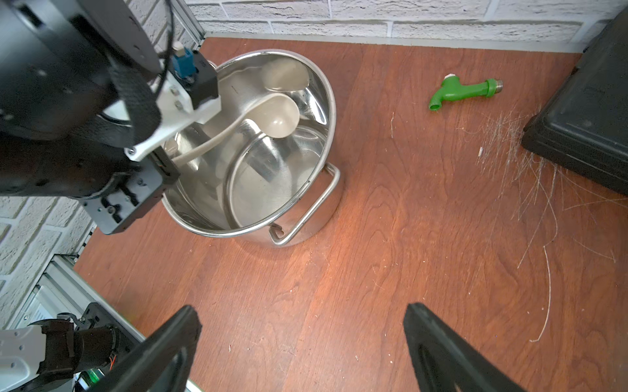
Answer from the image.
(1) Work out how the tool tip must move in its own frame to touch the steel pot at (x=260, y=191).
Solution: 3.6 inches to the left, 4.3 inches down and 13.2 inches forward
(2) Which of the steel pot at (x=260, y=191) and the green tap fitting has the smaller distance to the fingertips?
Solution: the steel pot
